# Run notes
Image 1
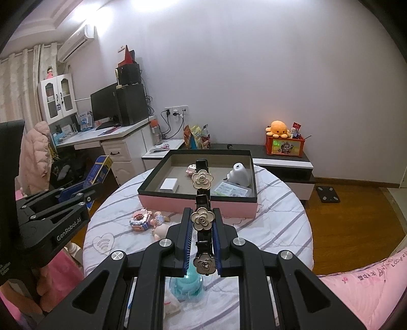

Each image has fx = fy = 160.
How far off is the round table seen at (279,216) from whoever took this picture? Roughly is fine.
31 cm.

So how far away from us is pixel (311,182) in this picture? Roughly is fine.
104 cm.

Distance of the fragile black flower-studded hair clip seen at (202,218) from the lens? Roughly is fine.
10 cm.

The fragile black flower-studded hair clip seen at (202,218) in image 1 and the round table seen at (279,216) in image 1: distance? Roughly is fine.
29 cm.

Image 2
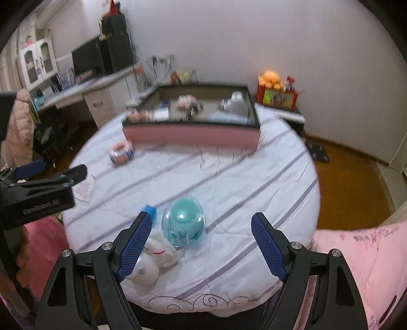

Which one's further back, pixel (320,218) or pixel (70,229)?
Pixel (320,218).

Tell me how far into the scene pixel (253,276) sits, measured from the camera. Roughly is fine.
15 cm.

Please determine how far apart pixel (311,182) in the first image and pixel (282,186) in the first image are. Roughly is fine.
94 cm.

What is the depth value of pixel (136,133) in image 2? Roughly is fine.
30 cm.

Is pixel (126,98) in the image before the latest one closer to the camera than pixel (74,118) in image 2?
Yes.

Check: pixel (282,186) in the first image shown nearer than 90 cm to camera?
Yes.

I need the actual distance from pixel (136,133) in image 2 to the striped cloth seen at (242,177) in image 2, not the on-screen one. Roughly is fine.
23 cm.

